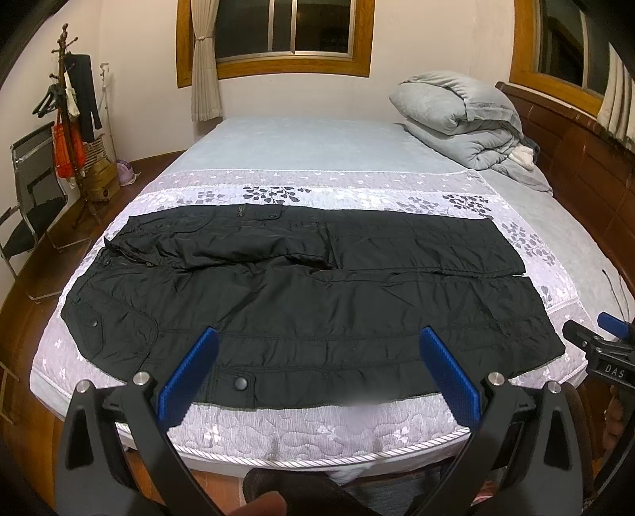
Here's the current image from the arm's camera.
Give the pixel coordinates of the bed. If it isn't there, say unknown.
x=318, y=433

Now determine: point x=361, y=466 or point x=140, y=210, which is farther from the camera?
The more distant is point x=140, y=210.

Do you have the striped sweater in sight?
nope

